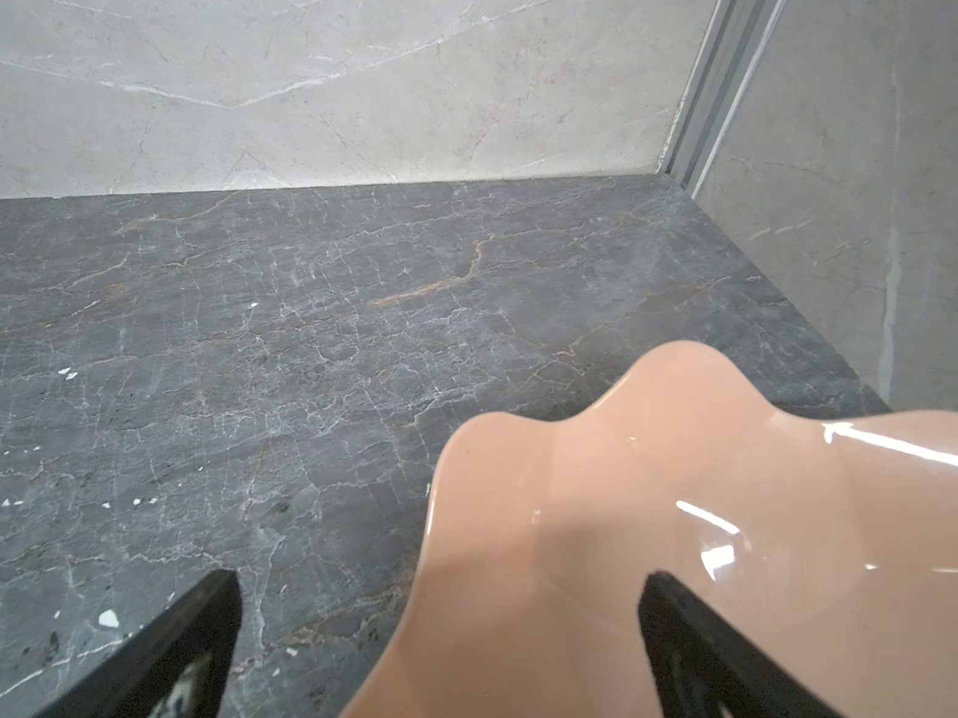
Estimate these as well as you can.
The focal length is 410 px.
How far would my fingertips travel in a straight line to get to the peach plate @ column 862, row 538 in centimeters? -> 17.1cm.
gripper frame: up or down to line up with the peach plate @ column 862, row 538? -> Down.
